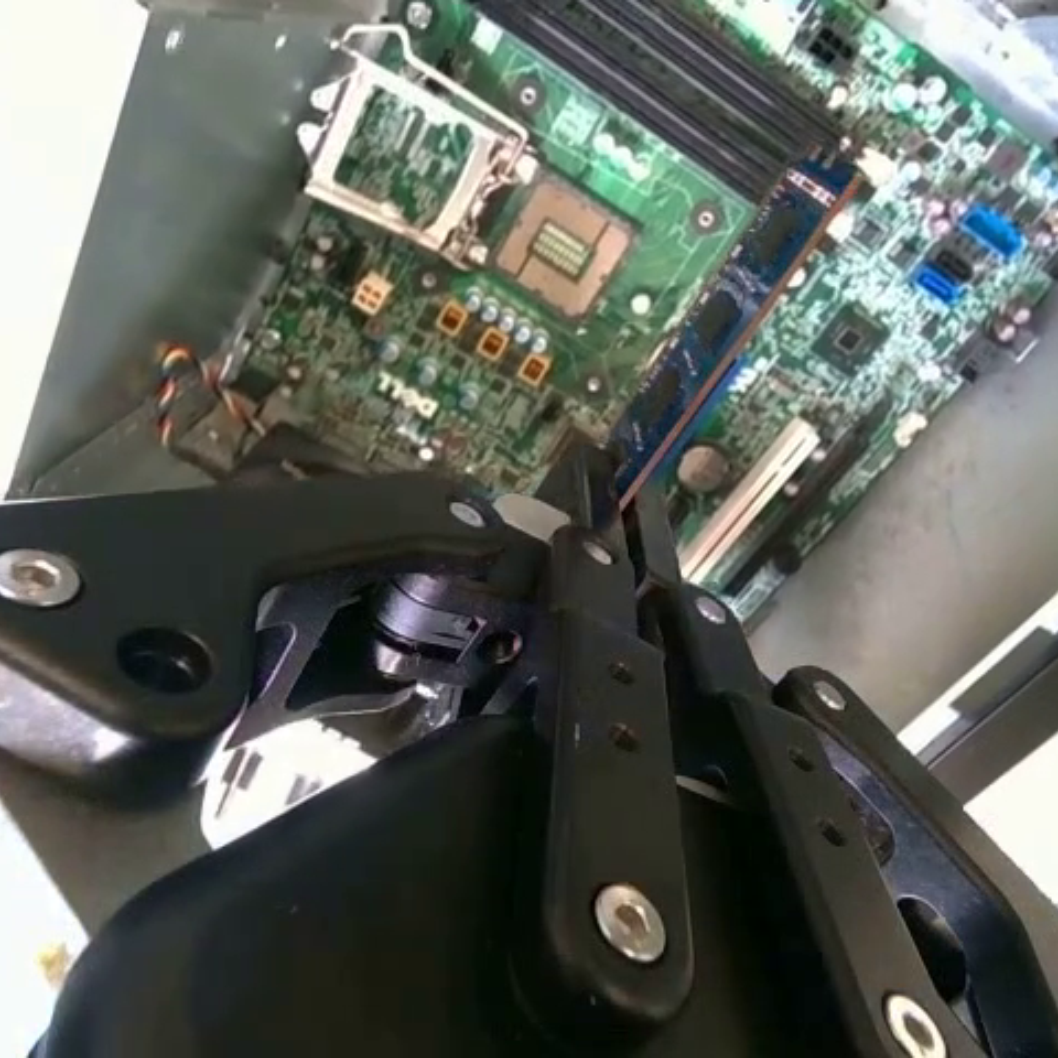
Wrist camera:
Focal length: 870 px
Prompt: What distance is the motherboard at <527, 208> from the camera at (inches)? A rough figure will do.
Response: around 12 inches

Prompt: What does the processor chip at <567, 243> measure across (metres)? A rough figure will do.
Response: around 0.04 metres

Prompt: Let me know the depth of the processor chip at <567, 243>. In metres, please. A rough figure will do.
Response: around 0.32 metres

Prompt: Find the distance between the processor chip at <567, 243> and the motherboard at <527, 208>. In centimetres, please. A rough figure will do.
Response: around 2 centimetres

